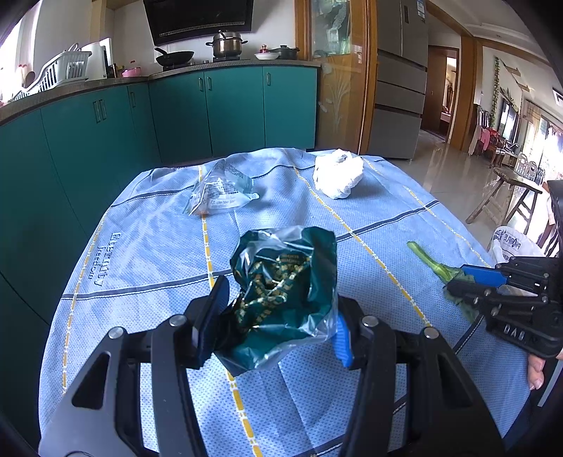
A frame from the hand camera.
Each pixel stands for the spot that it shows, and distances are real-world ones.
(1) How much distance lies between the spot at (185, 231) and the spot at (178, 60), point to point?
Solution: About 172.9 centimeters.
(2) camera to the spot at (370, 90) distance pls
Solution: About 96.2 centimeters.
(3) Distance of the spot at (178, 60) from camera < 72 centimeters? Yes or no?
Solution: No.
